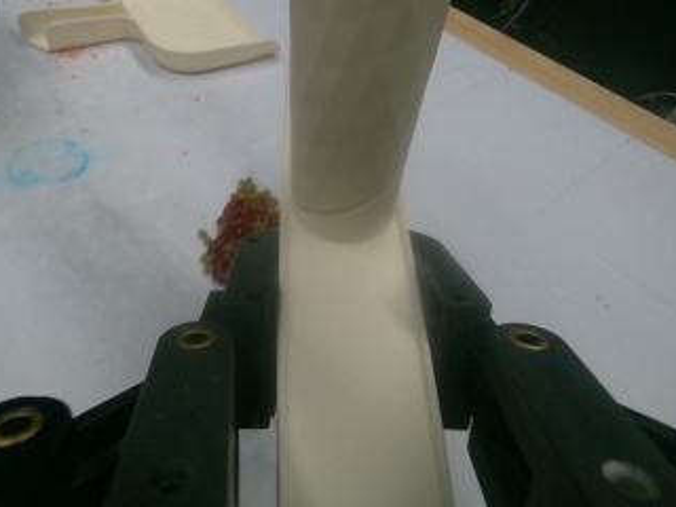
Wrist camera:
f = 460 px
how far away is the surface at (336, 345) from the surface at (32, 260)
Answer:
about 220 mm
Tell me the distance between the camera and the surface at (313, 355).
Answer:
about 82 mm
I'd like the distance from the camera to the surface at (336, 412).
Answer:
about 77 mm
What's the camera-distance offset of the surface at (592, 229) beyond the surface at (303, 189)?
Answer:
about 225 mm
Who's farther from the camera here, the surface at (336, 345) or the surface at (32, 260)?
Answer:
the surface at (32, 260)
